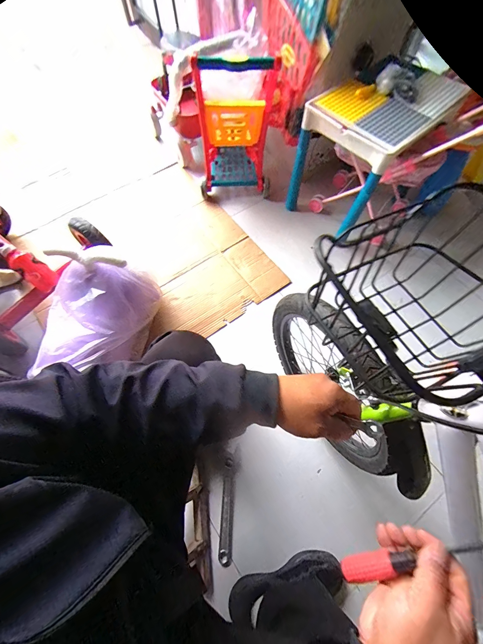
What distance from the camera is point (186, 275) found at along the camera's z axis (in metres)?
1.06

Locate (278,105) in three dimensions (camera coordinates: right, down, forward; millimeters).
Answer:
(142, -834, 1046)

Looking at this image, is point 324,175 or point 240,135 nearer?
point 240,135

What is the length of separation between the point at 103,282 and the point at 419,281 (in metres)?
1.03

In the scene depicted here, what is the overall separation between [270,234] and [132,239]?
88.6cm

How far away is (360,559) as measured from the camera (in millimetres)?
331

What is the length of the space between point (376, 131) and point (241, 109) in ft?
1.65

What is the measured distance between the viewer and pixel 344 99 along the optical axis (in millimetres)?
841

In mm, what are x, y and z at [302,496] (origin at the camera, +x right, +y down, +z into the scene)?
(175, 501, 777)

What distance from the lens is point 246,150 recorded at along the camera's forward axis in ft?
3.92

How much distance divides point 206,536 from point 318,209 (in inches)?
47.74

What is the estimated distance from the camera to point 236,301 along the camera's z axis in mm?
1011

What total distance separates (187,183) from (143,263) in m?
0.65

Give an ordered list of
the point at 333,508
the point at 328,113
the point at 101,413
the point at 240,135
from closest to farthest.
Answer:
the point at 101,413, the point at 333,508, the point at 328,113, the point at 240,135

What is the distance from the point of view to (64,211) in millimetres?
1264

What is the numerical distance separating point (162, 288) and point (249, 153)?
2.374 feet

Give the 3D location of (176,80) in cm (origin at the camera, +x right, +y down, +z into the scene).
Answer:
(-23.7, -88.3, 99.1)

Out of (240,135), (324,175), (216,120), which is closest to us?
(216,120)

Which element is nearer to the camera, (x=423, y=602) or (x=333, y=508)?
(x=423, y=602)

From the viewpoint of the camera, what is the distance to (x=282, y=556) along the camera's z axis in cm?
72.3

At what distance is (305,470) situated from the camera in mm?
797

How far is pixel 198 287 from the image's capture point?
3.395 feet

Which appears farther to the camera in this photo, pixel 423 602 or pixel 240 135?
pixel 240 135
